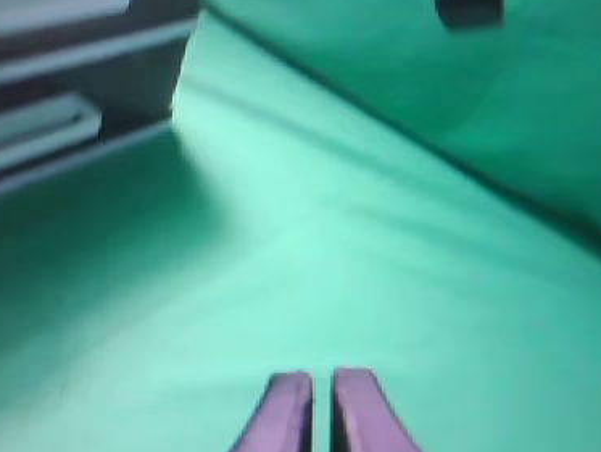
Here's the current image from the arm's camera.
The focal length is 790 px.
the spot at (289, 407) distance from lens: 4.0 in
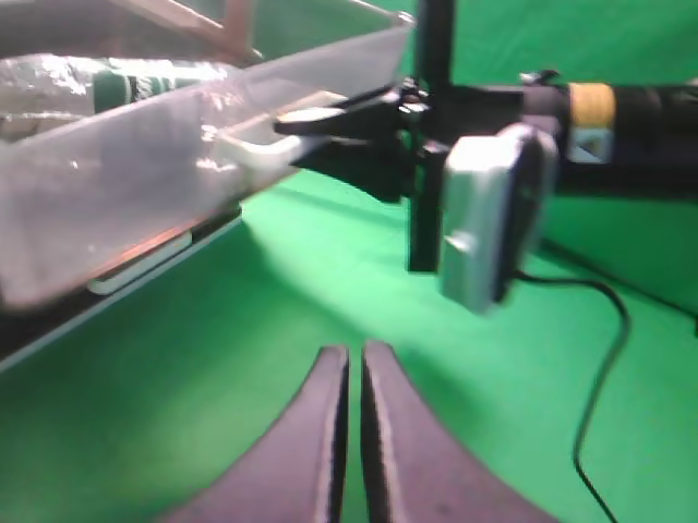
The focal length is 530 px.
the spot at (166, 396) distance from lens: 17.4 in
